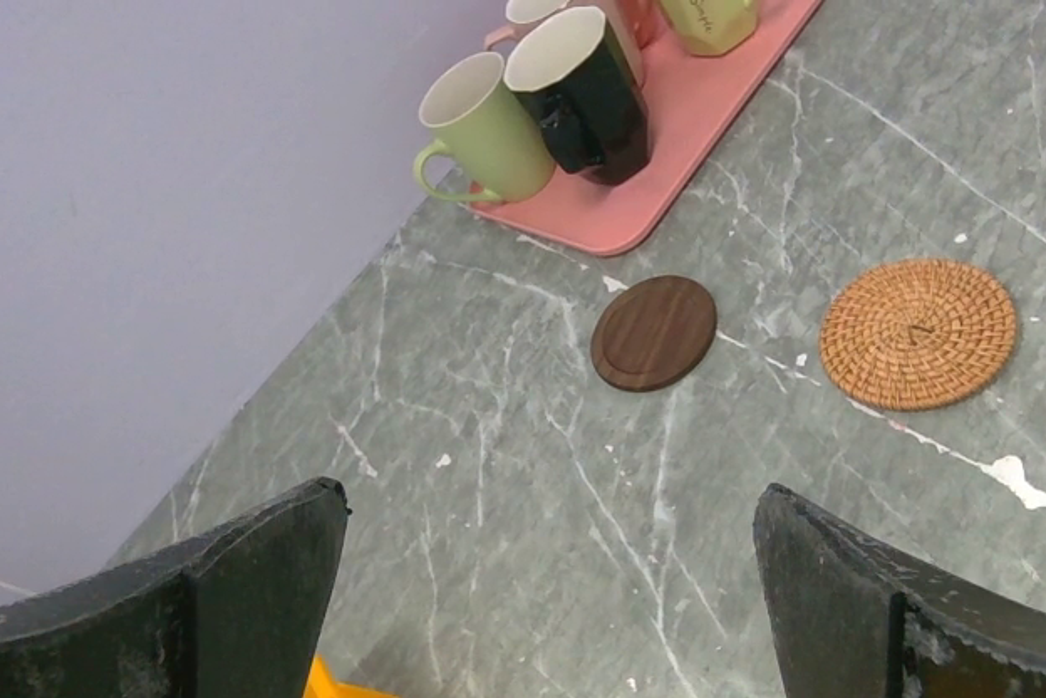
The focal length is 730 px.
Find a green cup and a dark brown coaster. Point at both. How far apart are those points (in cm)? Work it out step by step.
Green cup: pixel (475, 118), depth ≈ 55.1 cm
Dark brown coaster: pixel (652, 334), depth ≈ 48.2 cm
Difference across the image ≈ 21.5 cm
Depth difference = 55.1 - 48.2 = 6.9 cm
Total distance = √(difference across the image² + depth difference²) = √(21.5² + 6.9²) = 22.6 cm
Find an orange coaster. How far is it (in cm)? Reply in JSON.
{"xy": [919, 322], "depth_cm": 39.1}
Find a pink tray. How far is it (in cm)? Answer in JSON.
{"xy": [589, 217], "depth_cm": 57.8}
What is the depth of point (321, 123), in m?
0.646
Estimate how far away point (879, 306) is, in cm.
40.9
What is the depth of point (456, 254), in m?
0.648
